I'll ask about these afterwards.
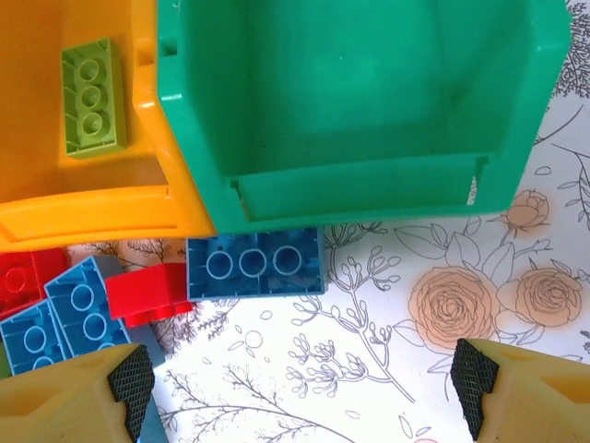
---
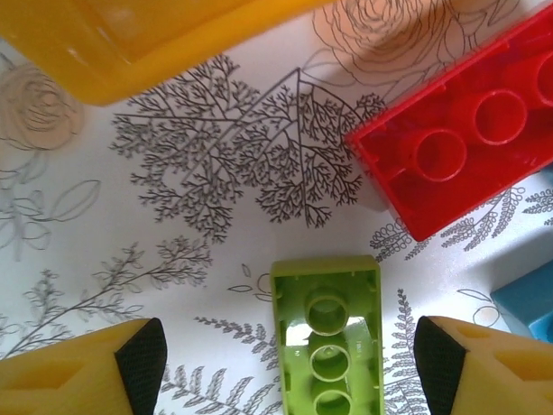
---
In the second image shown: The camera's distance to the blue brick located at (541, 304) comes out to 0.097 m.
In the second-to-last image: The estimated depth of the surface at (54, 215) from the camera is 0.163 m.
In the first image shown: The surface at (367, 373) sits 0.169 m from the camera.
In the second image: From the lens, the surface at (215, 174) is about 0.110 m away.
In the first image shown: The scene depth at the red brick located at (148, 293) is 0.161 m.
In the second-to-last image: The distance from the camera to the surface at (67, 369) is 0.075 m.
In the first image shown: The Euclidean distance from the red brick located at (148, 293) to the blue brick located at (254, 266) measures 0.049 m.
